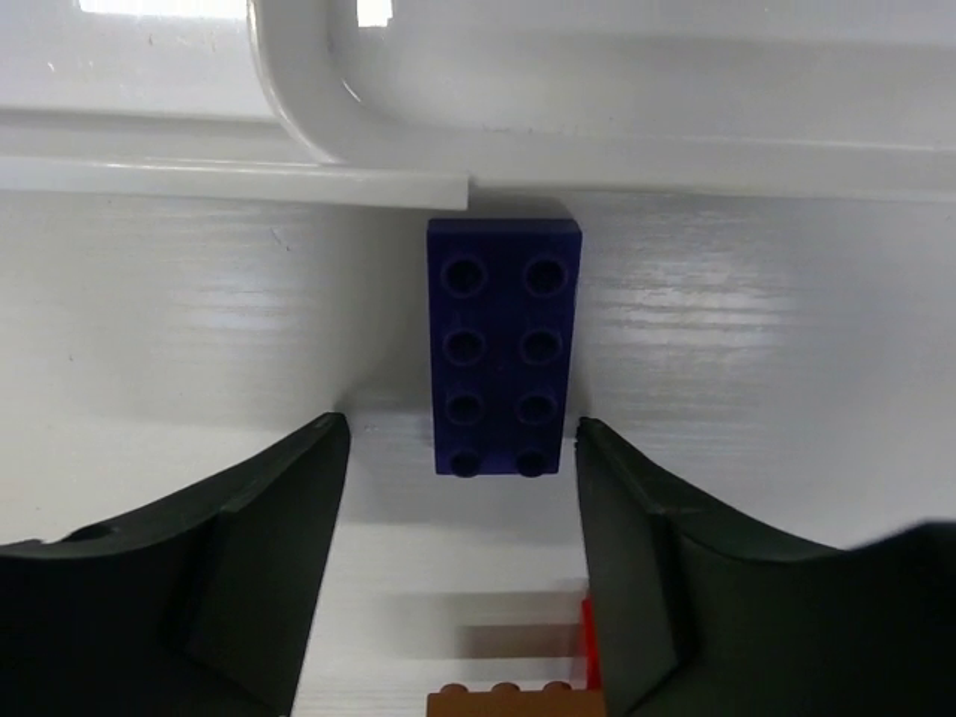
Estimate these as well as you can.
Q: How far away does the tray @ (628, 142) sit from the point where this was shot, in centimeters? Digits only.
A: 11.4
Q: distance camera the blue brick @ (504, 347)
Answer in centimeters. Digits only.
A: 12.9
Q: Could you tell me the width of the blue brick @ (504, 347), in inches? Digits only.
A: 1.2
